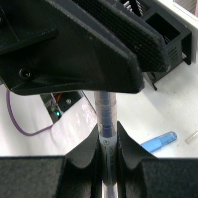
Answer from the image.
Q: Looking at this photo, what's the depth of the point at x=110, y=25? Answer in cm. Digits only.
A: 6.4
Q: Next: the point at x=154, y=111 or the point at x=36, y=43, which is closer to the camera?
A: point at x=36, y=43
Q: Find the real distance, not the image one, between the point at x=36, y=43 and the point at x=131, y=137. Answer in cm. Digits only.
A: 38.8
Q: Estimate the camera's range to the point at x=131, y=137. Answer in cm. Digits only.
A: 43.7
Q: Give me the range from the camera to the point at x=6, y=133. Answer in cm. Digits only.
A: 61.6
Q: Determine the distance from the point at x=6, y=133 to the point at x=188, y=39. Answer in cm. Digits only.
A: 59.4
